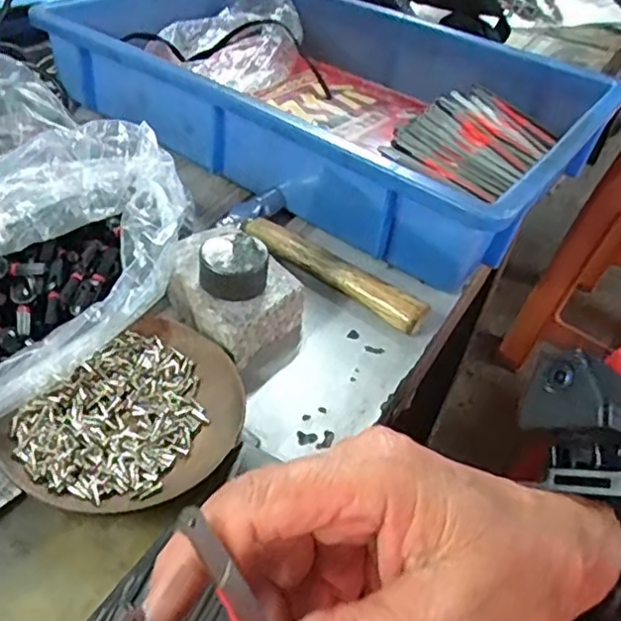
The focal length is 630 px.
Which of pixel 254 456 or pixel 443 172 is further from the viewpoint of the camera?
pixel 443 172

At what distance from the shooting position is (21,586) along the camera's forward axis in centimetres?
24.6

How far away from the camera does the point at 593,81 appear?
21.64 inches

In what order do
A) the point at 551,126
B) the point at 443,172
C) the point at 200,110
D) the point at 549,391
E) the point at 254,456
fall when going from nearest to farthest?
the point at 549,391
the point at 254,456
the point at 200,110
the point at 443,172
the point at 551,126

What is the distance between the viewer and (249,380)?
1.125 ft

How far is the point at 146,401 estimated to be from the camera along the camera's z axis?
0.309m

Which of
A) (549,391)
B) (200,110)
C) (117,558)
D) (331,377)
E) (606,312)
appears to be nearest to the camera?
(549,391)

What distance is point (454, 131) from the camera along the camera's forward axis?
0.519 meters

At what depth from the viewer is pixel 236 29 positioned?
2.116ft

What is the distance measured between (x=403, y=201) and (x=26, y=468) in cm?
25.1

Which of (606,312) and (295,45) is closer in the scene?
(295,45)

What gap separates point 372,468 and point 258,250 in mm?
191

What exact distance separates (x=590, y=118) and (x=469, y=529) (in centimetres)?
39.7

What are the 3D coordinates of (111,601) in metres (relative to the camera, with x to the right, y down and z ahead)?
(-0.074, 0.108, 0.236)

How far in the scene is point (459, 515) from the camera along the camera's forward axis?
0.182 metres

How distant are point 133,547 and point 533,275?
1499 millimetres

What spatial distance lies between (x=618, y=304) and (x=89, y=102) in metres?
1.353

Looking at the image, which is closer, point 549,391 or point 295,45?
point 549,391

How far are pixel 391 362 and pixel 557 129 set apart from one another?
1.255ft

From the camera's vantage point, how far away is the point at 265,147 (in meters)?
0.434

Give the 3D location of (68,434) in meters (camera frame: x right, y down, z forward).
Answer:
(-0.110, 0.056, 0.284)

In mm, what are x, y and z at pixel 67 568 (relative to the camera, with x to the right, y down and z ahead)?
(-98, 103, 253)

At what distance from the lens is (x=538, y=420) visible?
0.752 feet
